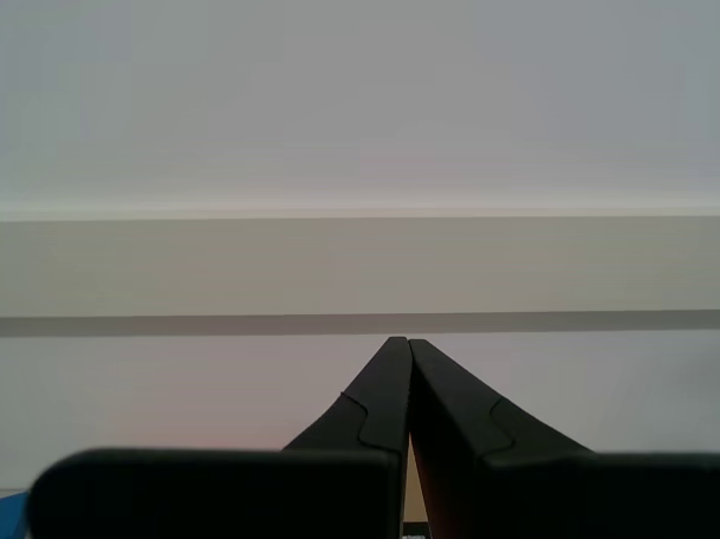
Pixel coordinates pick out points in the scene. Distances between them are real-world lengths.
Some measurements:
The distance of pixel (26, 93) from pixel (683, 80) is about 41.1 centimeters.
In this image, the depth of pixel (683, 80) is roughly 24.2 centimeters.
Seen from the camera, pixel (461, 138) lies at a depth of 27.2 centimeters.
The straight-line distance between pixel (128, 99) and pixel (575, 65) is 27.6 centimeters.
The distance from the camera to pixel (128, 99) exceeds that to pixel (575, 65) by 6.1 centimeters.
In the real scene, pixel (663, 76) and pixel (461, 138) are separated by 10.7 centimeters, point to point.
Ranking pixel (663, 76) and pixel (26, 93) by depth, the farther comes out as pixel (26, 93).
